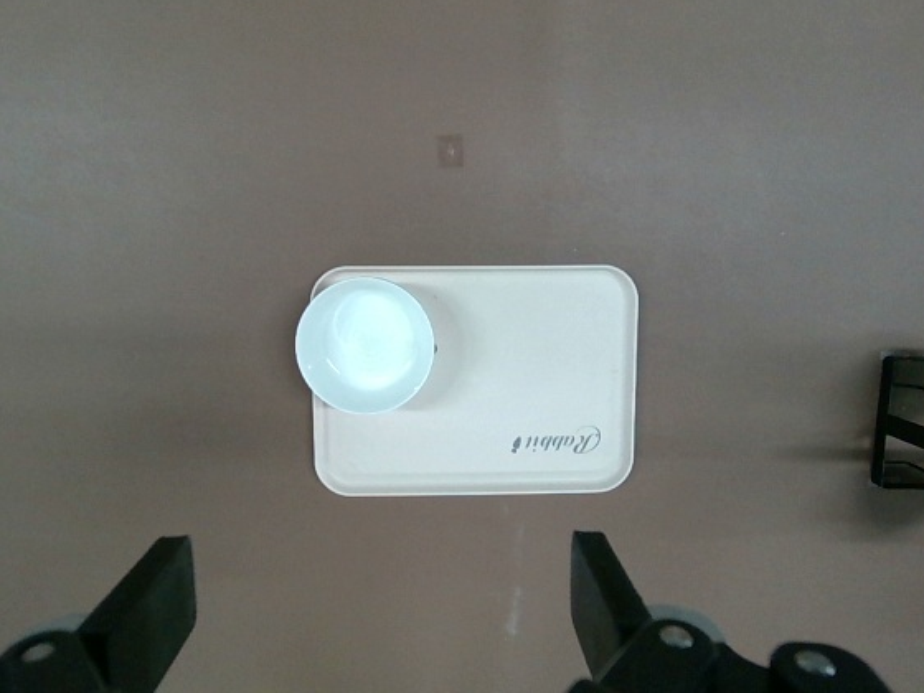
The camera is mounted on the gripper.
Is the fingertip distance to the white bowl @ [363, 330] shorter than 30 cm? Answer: no
